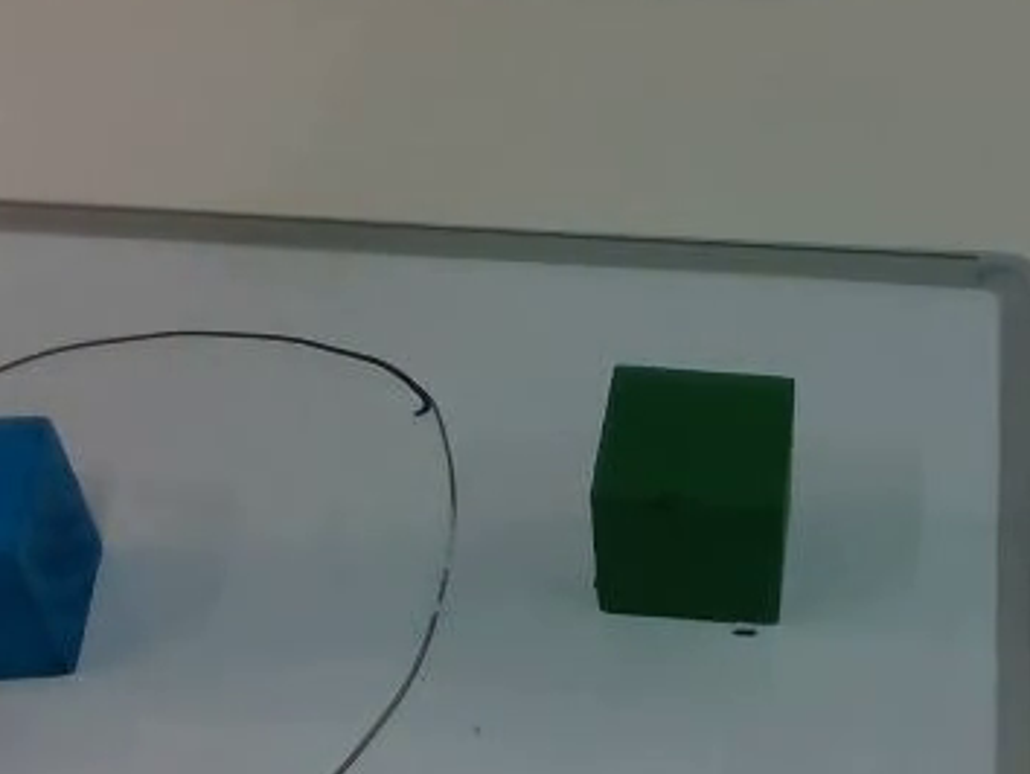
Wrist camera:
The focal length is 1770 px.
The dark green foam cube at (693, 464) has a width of 2.0 inches.
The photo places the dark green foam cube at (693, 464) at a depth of 18.1 inches.
